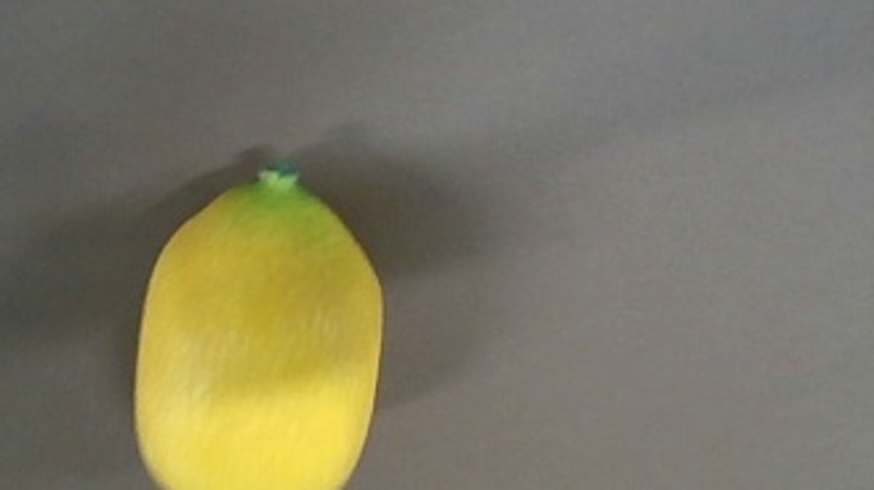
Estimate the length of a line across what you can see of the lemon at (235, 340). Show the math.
True size ≈ 5.7 cm
Edge pixels: (143, 330), (379, 357)
Size in pixels = √((379 - 143)² + (357 - 330)²) = 238 px
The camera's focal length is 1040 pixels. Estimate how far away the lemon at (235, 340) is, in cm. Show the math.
Distance = focal length · true size / size in pixels = 1040 · 5.7 / 238 = 24.9 cm
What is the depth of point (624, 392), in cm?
30.8
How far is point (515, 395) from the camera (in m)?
0.307
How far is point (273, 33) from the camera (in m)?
0.262
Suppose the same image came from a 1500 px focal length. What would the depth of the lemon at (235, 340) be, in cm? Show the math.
Distance = focal length · true size / size in pixels = 1500 · 5.7 / 238 = 35.9 cm
